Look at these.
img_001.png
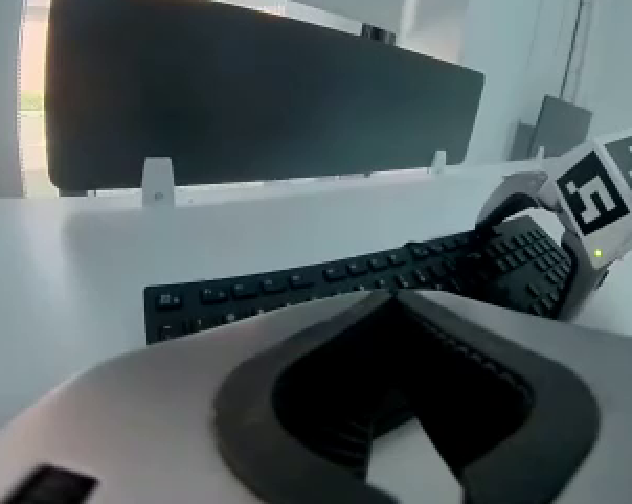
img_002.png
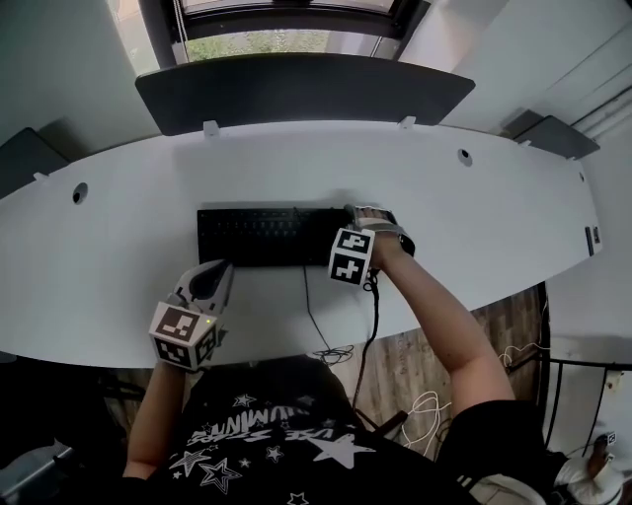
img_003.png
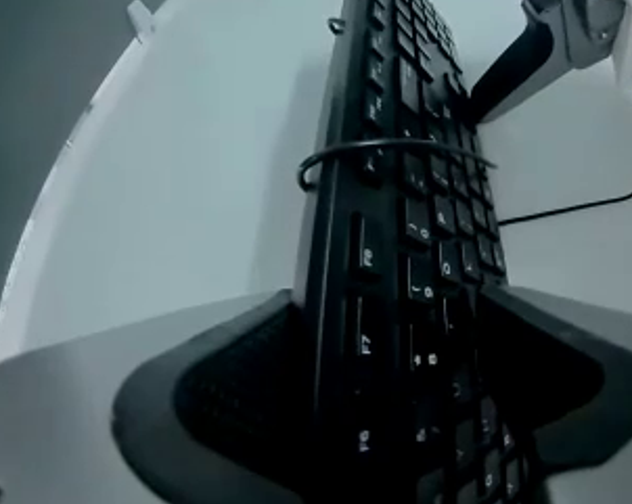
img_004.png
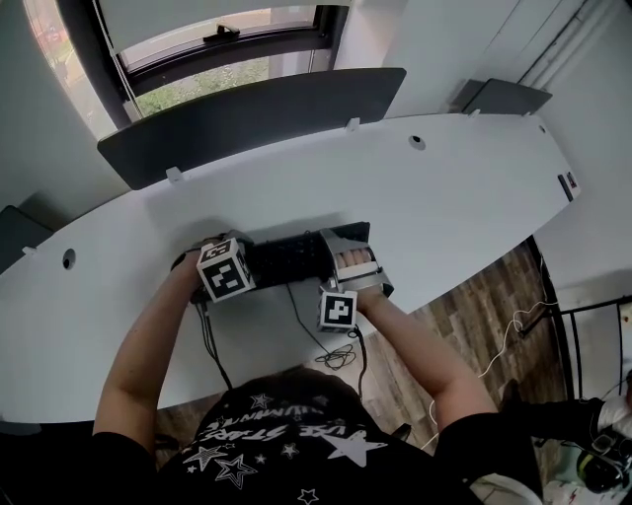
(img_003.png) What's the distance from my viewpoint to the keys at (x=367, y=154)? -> Roughly 108 mm
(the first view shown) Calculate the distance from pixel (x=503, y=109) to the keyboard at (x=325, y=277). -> Roughly 955 mm
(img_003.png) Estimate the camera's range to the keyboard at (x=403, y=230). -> Roughly 113 mm
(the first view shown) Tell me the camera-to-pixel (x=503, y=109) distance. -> Roughly 841 mm
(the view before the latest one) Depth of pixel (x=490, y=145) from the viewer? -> Roughly 184 mm
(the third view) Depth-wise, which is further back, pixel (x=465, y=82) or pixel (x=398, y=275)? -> Pixel (x=465, y=82)
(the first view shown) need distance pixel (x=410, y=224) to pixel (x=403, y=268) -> Roughly 167 mm
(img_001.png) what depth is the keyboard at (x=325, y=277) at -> Roughly 269 mm
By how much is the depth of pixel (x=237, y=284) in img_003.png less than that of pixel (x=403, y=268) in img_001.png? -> 88 mm
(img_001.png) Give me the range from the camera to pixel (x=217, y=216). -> Roughly 391 mm
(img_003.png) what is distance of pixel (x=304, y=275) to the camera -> Roughly 105 mm
